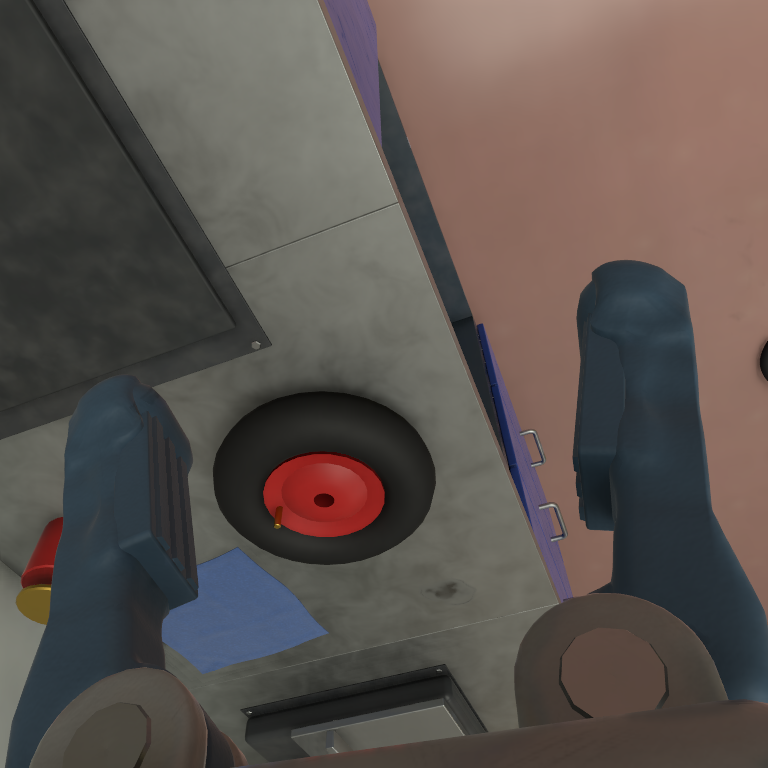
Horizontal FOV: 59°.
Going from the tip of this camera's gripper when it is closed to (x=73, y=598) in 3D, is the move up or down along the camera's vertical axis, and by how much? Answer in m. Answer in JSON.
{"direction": "down", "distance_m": 0.031}

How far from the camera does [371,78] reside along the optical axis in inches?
33.84

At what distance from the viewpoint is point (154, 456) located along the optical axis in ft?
0.35

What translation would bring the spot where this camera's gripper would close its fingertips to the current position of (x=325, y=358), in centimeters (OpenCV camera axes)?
(-6.0, -2.5, 60.9)

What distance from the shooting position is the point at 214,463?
0.78m

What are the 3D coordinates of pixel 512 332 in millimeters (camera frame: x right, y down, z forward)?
(340, -136, 1800)

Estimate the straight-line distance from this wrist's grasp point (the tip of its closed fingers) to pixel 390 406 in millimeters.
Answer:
653

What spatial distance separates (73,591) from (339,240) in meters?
0.58

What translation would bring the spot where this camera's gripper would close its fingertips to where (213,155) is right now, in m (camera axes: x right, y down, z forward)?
(-0.147, -0.197, 0.472)

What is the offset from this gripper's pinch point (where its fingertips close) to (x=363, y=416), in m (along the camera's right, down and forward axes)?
(-0.019, 0.037, 0.596)

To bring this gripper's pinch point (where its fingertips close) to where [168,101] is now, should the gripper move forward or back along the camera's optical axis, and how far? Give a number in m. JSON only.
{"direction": "forward", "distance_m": 0.444}

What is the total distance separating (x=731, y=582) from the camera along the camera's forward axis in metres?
0.07

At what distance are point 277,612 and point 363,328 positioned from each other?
523 mm

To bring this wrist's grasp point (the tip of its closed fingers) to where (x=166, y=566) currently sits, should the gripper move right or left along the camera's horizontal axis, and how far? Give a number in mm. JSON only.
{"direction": "left", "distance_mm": 28}

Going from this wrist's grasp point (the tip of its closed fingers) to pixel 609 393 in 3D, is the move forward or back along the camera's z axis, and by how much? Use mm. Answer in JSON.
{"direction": "back", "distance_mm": 32}

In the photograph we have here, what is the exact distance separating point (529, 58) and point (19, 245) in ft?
3.68

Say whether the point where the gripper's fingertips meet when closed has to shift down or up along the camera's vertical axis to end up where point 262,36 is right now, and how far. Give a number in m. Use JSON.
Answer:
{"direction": "up", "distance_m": 0.272}

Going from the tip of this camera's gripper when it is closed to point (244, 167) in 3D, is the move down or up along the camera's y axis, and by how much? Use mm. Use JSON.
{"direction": "up", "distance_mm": 189}

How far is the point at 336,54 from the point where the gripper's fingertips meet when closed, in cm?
50.0

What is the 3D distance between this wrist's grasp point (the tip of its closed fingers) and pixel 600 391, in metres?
0.04
